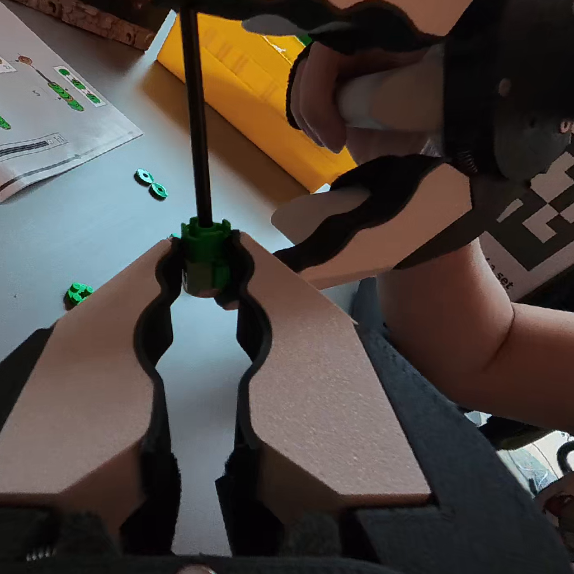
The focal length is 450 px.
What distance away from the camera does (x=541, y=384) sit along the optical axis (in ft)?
1.325

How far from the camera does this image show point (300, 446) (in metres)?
0.072

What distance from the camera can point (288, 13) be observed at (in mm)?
126

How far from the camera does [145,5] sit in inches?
18.35

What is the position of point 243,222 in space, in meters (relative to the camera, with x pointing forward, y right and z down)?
(0.430, -0.047, -0.063)

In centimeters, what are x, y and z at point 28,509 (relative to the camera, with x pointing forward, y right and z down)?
(5.8, -3.6, 3.1)

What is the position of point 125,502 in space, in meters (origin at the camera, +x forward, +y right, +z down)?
(0.070, -0.027, 0.035)

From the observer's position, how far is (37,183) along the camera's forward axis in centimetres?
26.0

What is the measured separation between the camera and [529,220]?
27.01 inches

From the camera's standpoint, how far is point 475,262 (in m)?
0.374

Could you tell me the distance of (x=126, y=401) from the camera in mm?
75

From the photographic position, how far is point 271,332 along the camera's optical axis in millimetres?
94
